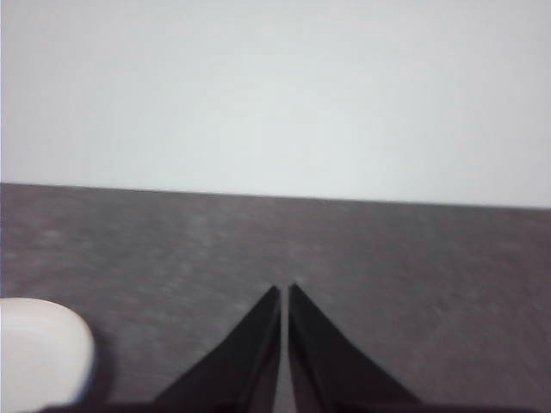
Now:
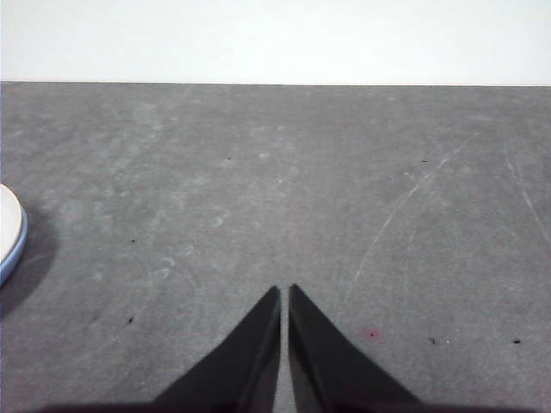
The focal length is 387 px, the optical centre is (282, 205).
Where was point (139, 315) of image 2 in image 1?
out of view
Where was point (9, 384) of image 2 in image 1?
out of view
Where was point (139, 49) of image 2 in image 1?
[196, 166]
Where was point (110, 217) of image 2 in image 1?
[162, 345]
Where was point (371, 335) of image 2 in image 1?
out of view
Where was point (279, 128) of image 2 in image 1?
[317, 249]
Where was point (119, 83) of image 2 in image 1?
[176, 193]
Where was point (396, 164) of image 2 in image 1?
[428, 299]
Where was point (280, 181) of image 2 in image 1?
hidden
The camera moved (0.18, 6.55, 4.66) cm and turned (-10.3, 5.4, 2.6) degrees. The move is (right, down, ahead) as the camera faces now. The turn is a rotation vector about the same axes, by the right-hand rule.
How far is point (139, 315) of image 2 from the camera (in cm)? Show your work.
Same point in image 1: out of view, so can't triangulate
Depth ~ 26.1 cm
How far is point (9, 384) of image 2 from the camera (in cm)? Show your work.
Same point in image 1: out of view, so can't triangulate
Depth ~ 22.0 cm
